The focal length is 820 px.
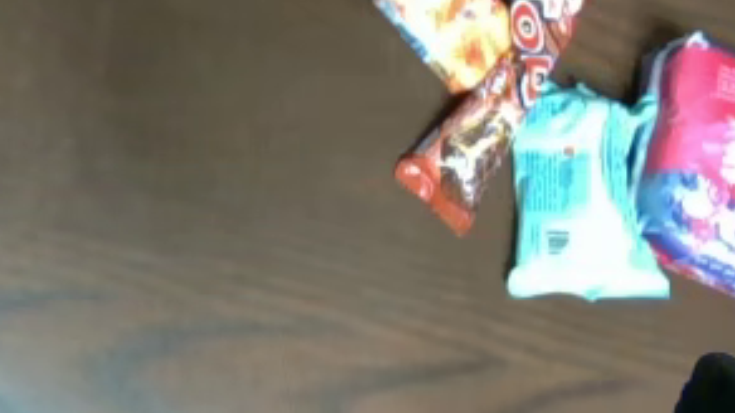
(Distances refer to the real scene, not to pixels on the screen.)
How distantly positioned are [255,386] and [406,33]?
20.2 cm

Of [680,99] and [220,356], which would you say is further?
[680,99]

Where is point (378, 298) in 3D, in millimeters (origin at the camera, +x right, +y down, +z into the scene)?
(5, 48, 447)

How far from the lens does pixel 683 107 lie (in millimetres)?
459

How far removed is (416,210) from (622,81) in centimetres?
15.9

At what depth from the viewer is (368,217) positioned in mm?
448

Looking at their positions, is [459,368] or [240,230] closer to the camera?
[240,230]

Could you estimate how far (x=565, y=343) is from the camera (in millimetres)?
483

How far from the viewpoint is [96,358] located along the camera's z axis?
39.6 centimetres

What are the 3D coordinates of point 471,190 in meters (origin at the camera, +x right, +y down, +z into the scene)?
(0.056, -0.010, 0.459)

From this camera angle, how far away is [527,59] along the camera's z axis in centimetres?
45.4

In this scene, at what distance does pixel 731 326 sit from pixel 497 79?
0.213m

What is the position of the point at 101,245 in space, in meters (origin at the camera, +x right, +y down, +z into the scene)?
(-0.132, 0.019, 0.400)

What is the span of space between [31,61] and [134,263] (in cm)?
11.4

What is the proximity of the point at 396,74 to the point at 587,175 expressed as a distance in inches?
4.60

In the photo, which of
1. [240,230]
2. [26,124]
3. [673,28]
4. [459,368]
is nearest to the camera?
[26,124]

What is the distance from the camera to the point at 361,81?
1.486ft

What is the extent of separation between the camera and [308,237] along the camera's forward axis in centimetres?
43.7

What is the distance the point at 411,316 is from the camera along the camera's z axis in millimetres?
453

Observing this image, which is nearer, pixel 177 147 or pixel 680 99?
pixel 177 147

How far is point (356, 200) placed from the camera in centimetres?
44.7

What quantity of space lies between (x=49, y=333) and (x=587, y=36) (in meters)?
0.350

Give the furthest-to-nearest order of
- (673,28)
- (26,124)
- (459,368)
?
(673,28)
(459,368)
(26,124)
